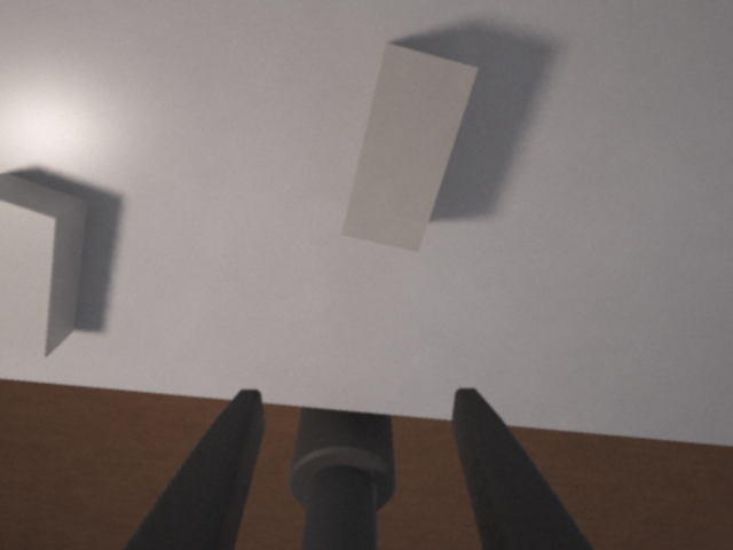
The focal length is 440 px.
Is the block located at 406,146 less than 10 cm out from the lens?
No.
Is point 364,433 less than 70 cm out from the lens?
Yes.
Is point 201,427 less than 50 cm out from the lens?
No.
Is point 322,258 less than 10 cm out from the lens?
No.
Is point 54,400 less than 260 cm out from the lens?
Yes.
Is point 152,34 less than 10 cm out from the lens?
No.
